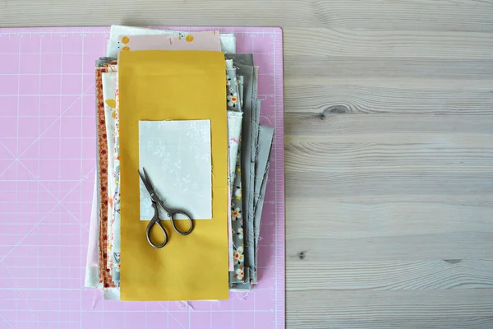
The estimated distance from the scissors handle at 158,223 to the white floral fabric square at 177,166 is 7.1 cm.
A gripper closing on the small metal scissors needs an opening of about 4.5 cm.
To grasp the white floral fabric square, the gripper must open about 9.1 cm.
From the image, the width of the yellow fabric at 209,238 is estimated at 12.7 cm.
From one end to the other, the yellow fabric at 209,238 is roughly 29.6 cm.
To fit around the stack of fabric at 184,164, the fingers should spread 20.4 cm.
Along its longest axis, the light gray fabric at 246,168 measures 26.0 cm.
